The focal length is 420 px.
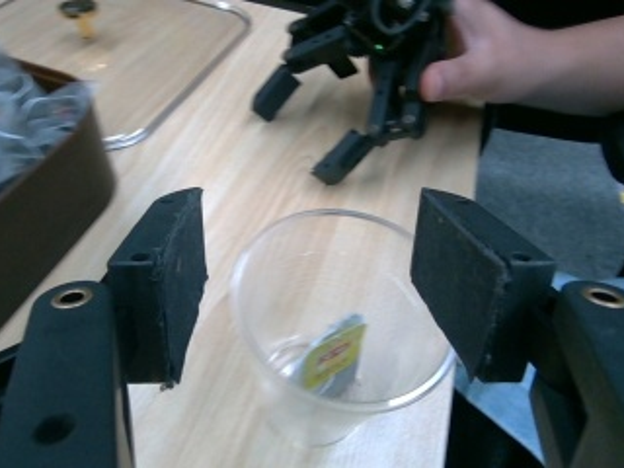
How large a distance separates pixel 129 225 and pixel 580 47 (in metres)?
0.324

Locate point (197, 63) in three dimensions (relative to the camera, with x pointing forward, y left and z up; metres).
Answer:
(0.372, 0.103, 0.154)

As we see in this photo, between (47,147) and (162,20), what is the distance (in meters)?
0.269

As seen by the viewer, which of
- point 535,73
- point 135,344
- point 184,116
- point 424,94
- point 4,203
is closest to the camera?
point 135,344

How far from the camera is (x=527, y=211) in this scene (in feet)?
4.081

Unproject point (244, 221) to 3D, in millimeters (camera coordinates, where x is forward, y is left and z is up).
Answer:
(263, 43, 8)

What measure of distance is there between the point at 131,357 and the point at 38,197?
0.162 metres

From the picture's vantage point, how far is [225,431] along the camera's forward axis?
18.6 cm

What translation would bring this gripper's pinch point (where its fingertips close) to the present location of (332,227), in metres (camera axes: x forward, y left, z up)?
(0.047, -0.006, 0.009)

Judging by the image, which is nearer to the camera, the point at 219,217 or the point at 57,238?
the point at 57,238

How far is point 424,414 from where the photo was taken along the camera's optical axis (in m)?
0.202

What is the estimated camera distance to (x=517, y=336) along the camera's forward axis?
0.273 feet

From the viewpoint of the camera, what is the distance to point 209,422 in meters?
0.188

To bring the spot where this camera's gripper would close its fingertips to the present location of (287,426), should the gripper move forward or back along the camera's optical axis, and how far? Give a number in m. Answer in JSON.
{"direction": "forward", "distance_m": 0.067}

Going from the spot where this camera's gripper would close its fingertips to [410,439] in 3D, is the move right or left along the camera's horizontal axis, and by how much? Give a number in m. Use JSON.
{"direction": "right", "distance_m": 0.042}

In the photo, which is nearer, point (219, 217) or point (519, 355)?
point (519, 355)

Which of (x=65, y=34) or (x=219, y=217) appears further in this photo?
(x=65, y=34)

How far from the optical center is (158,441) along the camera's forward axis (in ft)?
0.594

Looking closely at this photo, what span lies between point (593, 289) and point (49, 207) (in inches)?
8.97

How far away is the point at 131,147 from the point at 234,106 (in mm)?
91

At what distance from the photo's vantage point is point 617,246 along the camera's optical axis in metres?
1.188

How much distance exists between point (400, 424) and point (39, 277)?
19.9cm

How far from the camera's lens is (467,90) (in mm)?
272

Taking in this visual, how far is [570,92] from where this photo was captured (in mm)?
314

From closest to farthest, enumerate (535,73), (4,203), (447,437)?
(4,203) < (447,437) < (535,73)

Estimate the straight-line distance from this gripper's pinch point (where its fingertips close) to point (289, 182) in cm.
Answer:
18.4

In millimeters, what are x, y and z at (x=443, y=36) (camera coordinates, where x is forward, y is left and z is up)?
(269, -81, 123)
